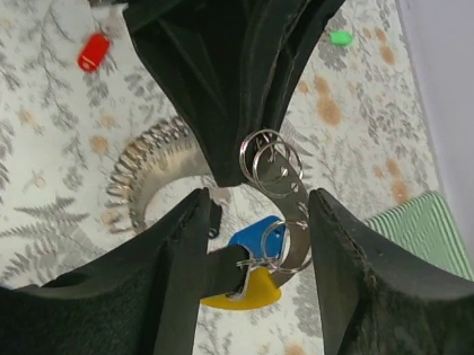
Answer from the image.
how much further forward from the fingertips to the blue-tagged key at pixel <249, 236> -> 1.9 cm
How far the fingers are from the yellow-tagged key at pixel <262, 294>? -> 6.8 cm
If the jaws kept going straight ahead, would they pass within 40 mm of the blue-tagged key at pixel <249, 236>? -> no
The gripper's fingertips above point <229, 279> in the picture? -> yes
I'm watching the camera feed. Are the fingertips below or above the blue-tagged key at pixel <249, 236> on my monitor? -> above
